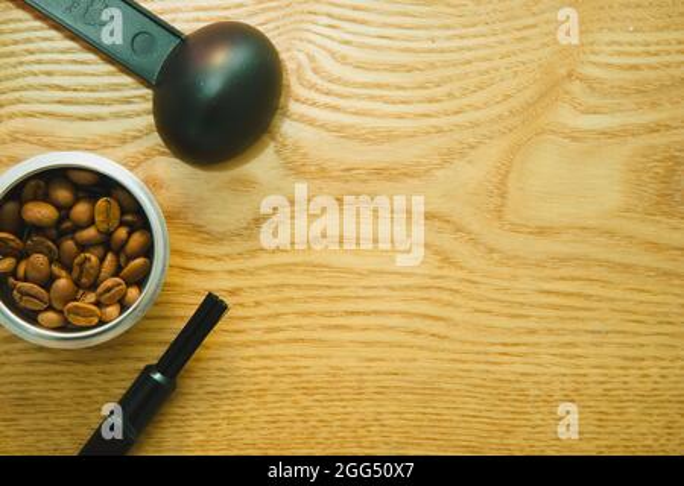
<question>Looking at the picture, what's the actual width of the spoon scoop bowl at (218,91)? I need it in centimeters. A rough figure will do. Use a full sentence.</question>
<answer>The physical width of the spoon scoop bowl at (218,91) comes out to 5 cm.</answer>
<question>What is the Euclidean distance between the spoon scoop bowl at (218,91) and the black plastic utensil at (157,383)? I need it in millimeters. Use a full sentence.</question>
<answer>As the crow flies, the spoon scoop bowl at (218,91) to the black plastic utensil at (157,383) is 95 mm.</answer>
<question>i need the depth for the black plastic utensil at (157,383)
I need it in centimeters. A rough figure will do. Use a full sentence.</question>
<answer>Relative to the camera, the black plastic utensil at (157,383) sits at a depth of 38 cm.</answer>
